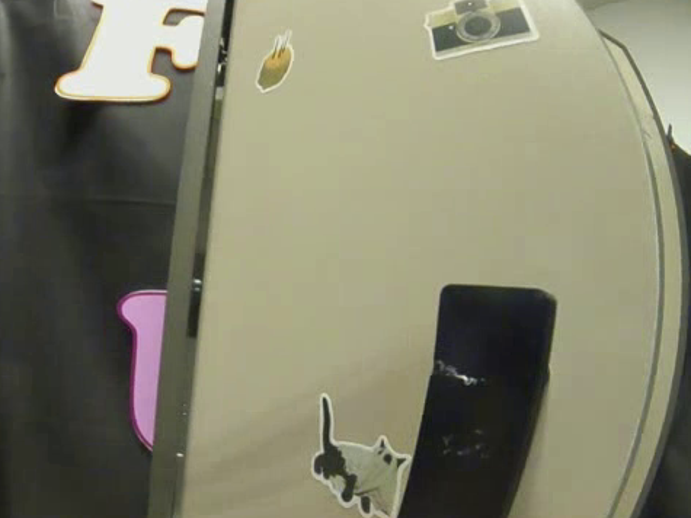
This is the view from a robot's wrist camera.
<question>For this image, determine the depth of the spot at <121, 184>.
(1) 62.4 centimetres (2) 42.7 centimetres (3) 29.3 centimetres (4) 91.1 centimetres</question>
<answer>1</answer>
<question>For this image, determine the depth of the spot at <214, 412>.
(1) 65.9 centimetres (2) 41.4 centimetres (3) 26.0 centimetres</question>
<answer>3</answer>
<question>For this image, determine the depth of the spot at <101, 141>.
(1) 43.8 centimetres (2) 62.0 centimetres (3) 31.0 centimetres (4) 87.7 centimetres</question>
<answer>2</answer>
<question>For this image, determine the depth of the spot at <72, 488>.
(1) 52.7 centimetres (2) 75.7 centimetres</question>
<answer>1</answer>
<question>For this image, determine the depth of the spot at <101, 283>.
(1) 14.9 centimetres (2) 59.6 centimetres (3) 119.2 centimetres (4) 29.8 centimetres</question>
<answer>2</answer>
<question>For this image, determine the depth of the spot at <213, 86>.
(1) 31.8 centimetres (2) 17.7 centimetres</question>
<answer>1</answer>
